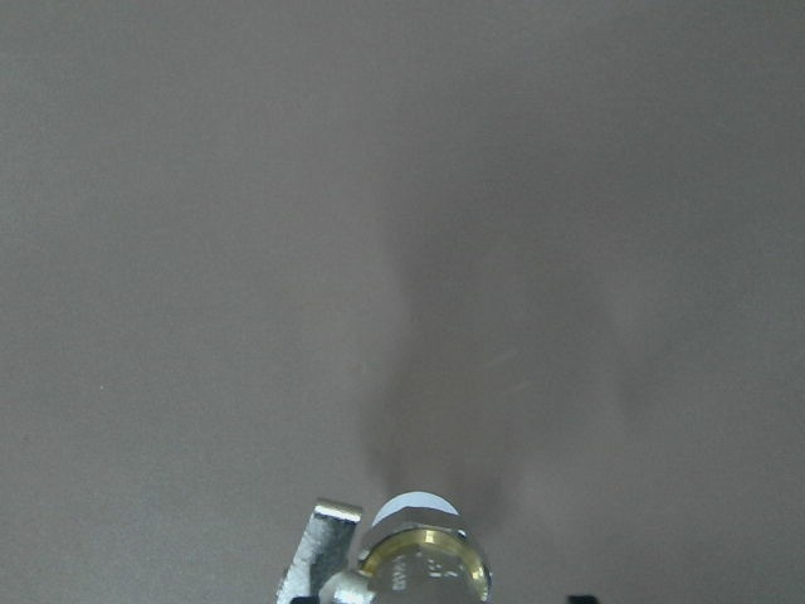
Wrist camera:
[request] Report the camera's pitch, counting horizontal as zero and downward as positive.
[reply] 84°.
